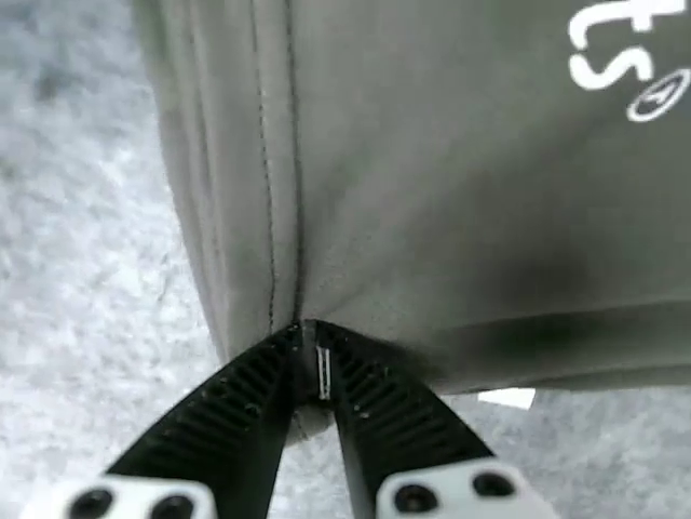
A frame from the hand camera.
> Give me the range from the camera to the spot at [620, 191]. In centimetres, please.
The spot at [620, 191] sits about 10.9 cm away.
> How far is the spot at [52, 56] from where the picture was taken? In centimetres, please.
I'd estimate 9.8 cm.
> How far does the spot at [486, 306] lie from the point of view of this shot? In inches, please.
4.8 in.
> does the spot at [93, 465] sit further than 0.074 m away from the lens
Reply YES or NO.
YES.
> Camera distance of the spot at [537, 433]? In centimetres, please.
Around 13.6 cm.
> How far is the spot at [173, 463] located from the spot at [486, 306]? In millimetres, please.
Roughly 78 mm.
